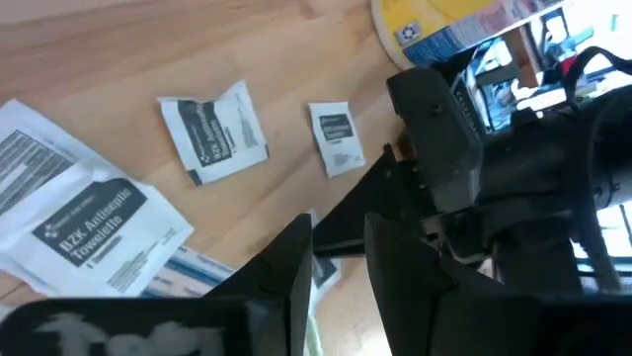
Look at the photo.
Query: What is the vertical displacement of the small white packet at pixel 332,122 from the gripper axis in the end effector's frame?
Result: Up: 0.2 in.
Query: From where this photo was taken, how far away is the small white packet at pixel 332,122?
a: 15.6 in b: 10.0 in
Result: b
